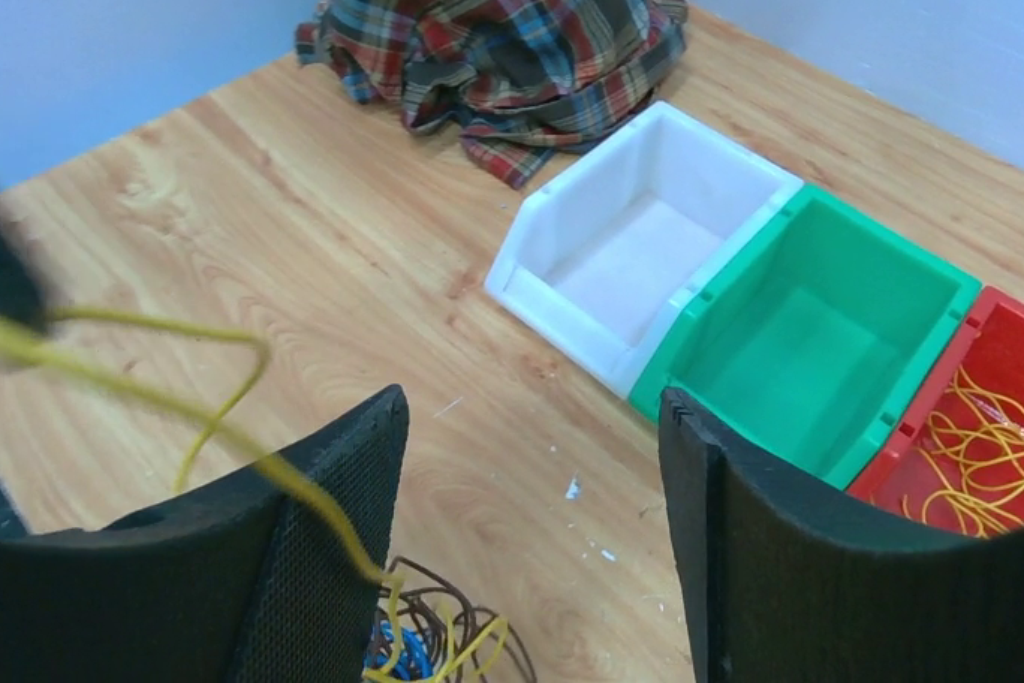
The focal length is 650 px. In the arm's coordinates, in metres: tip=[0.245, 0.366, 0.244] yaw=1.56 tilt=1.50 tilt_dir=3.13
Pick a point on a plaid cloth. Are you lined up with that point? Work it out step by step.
Plaid cloth: pixel (527, 53)
Spot straight below the gripper: (528, 620)
Gap right in the picture ≈ -0.013 m
Gap up in the picture ≈ 0.413 m
Picture right, in the arm's axes = (cos(yaw), sin(yaw)) = (cos(1.56), sin(1.56)) = (0.011, 1.000)
Picture up, in the arm's axes = (-sin(yaw), cos(yaw)) = (-1.000, 0.011)
Move = gap right · picture right + gap up · picture up = -0.013 · (0.011, 1.000) + 0.413 · (-1.000, 0.011) = (-0.413, -0.008) m
Target = tip + move = (0.245, 0.366) + (-0.413, -0.008) = (-0.168, 0.358) m
Length of the move = √((-0.413)² + (-0.008)²) = 0.413 m
Lined up (within 0.02 m)? 0.413 ≥ 0.02, so no
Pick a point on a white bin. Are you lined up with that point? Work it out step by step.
White bin: pixel (629, 229)
Spot straight below the gripper: (528, 620)
Gap right in the picture ≈ 0.069 m
Gap up in the picture ≈ 0.274 m
Picture right, in the arm's axes = (cos(yaw), sin(yaw)) = (cos(1.56), sin(1.56)) = (0.011, 1.000)
Picture up, in the arm's axes = (-sin(yaw), cos(yaw)) = (-1.000, 0.011)
Move = gap right · picture right + gap up · picture up = 0.069 · (0.011, 1.000) + 0.274 · (-1.000, 0.011) = (-0.273, 0.072) m
Target = tip + move = (0.245, 0.366) + (-0.273, 0.072) = (-0.028, 0.438) m
Length of the move = √((-0.273)² + 0.072²) = 0.282 m
Lined up (within 0.02 m)? 0.282 ≥ 0.02, so no
